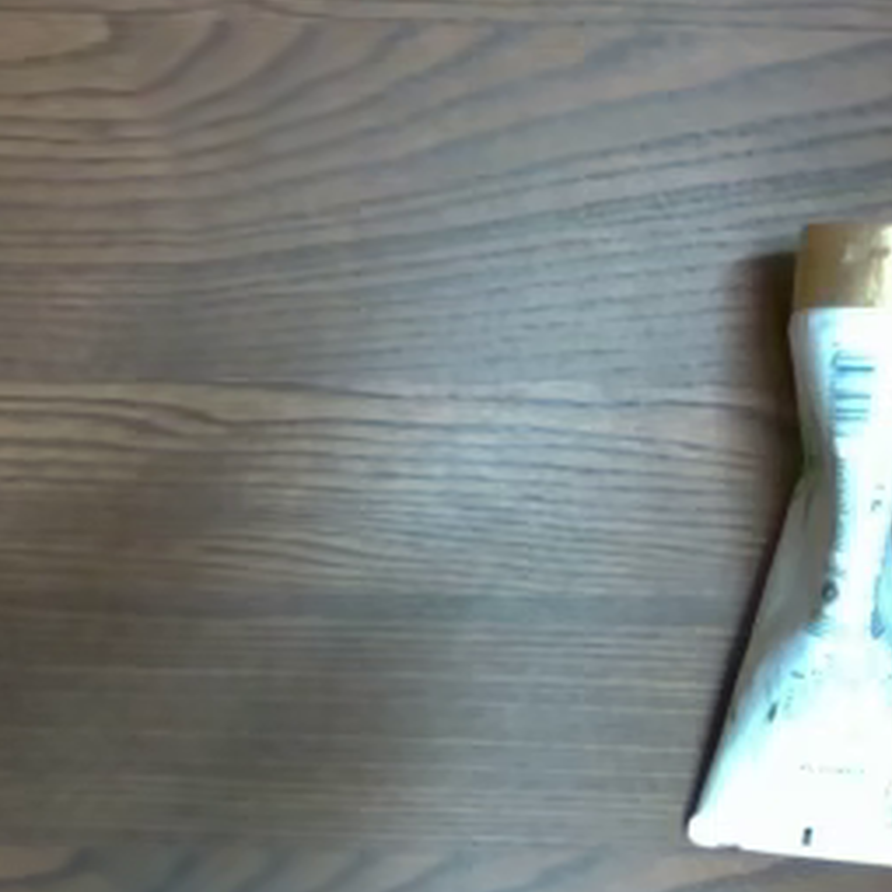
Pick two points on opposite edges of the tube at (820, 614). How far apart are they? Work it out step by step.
Physical span ≈ 20.5 cm
Edges: (804, 856), (846, 225)
Apparent span = sqrt((846 - 804)^2 + (856 - 225)^2) = 632 px
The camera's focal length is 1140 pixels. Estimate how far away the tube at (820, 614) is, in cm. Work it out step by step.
Distance from the camera = focal length * physical span / apparent span = 1140 * 20.5 / 632 = 37.0 cm
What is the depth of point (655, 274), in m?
0.388
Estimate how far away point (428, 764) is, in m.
0.401
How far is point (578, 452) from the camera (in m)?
0.392
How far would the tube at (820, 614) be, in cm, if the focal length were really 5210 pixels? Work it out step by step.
Distance from the camera = focal length * physical span / apparent span = 5210 * 20.5 / 632 = 169.0 cm
